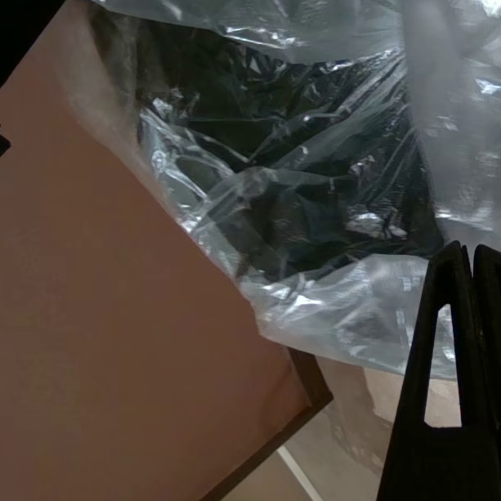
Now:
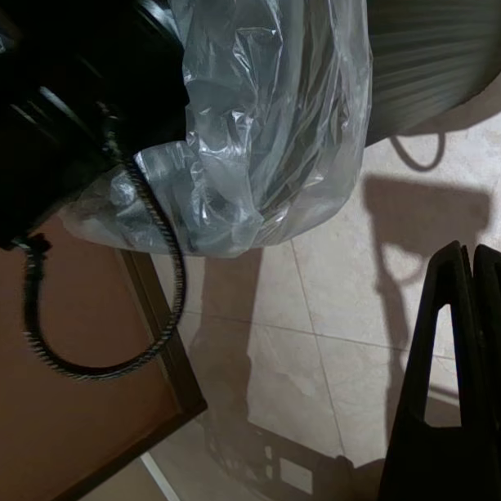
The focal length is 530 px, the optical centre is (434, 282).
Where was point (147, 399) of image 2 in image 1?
[280, 394]
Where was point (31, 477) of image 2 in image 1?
[188, 474]
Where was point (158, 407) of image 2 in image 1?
[290, 401]
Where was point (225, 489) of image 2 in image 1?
[351, 472]
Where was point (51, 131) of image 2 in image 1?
moved
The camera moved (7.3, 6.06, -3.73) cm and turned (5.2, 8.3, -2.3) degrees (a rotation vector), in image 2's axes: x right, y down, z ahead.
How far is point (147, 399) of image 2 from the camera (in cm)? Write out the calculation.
Match in image 1: (280, 394)
Lens distortion: small
With the camera's turn undone = (280, 394) rotated by (-5.2, -8.3, 2.3) degrees = (182, 445)
Shift in y = 445 - 399 = 46 px
Pixels from centre = 445 - 282 = 163 px
Depth = (focal length * move down - pixels from centre * move ahead) / shift = (530 * 6.06 - 163 * (-3.73)) / 46 = (3211.8 - (-607.99)) / 46 = 3819.79 / 46 = 83.0 cm
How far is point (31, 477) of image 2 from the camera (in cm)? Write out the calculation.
Match in image 1: (188, 474)
Lens distortion: small
With the camera's turn undone = (188, 474) rotated by (-5.2, -8.3, 2.3) degrees = (65, 537)
Shift in y = 537 - 477 = 60 px
Pixels from centre = 537 - 282 = 255 px
Depth = (focal length * move down - pixels from centre * move ahead) / shift = (530 * 6.06 - 255 * (-3.73)) / 60 = (3211.8 - (-951.15)) / 60 = 4162.95 / 60 = 69.4 cm
